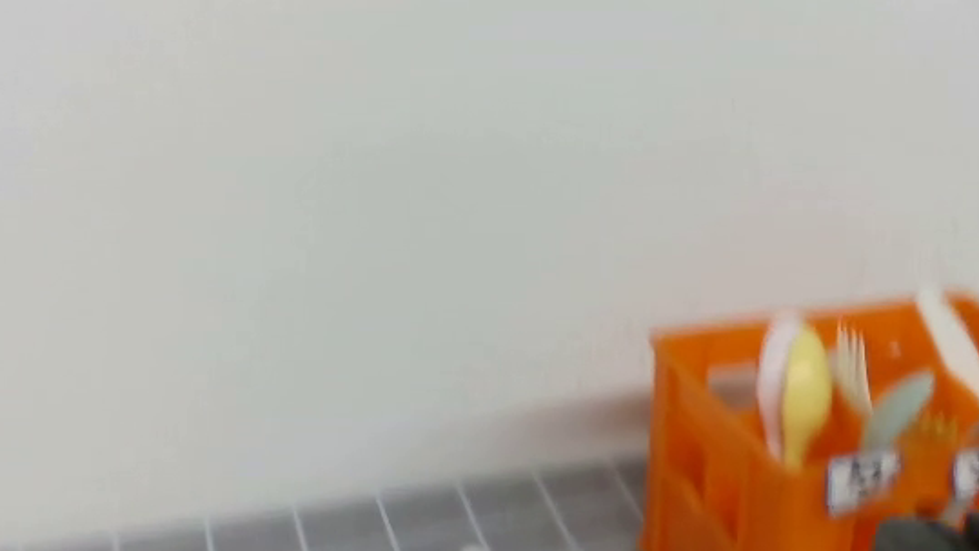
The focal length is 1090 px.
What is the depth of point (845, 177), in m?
0.692
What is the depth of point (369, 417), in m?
0.663
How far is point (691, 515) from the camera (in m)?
0.558
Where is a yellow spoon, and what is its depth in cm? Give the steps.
Position in the image: (807, 397)
Edge pixels: (784, 395), (831, 401)
Apparent size = √((831 − 784)² + (401 − 395)²) = 47 px
True size ≈ 2.3 cm
Distance from the camera = focal length × true size / apparent size = 1090 × 2.3 / 47 = 53.3 cm
